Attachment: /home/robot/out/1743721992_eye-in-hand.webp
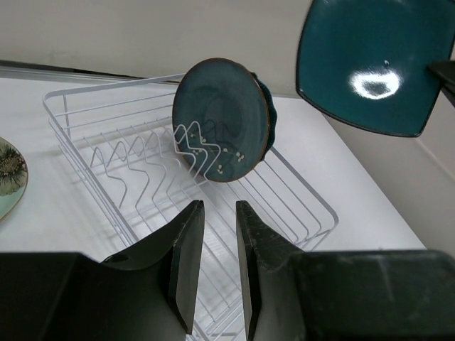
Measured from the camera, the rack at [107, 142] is 0.512 m away.
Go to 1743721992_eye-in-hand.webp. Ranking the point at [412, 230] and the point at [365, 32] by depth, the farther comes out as the point at [412, 230].
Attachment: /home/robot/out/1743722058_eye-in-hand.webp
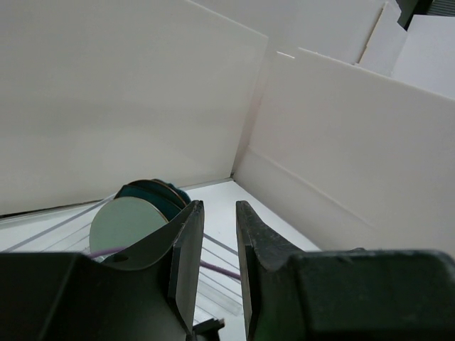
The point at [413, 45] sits 1.756 m from the camera.
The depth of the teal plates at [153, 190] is 0.541 m.
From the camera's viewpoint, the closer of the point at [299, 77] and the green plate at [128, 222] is the green plate at [128, 222].
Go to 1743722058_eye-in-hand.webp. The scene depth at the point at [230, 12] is 0.786 m.
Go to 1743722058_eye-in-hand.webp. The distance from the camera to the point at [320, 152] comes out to 0.934 m.
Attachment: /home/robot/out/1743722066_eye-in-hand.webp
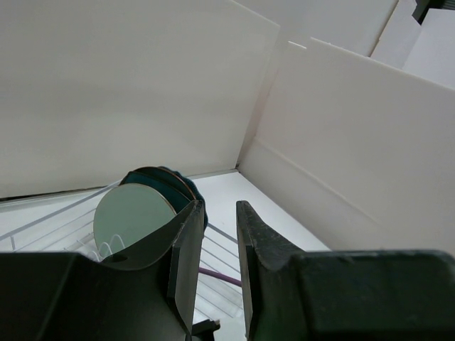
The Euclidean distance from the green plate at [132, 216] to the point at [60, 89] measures 0.312 m.
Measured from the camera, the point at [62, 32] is 0.525 m away.
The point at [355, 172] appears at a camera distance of 0.865 m.
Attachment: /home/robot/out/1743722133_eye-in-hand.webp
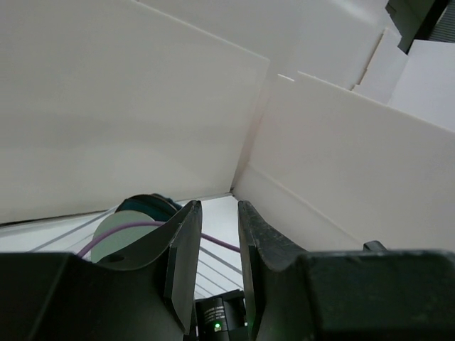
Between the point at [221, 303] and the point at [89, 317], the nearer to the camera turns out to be the point at [89, 317].
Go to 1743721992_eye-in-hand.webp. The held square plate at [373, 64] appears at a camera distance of 0.312 m.
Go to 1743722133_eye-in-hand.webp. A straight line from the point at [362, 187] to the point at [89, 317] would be 0.924 m long.
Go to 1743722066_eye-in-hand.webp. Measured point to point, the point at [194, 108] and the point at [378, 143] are 0.556 m apart.
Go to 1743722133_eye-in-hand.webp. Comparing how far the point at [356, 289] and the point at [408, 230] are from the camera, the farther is the point at [408, 230].
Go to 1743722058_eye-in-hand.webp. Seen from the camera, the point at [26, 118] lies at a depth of 0.563 m.
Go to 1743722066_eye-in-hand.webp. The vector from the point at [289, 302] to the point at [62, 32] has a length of 0.653 m.
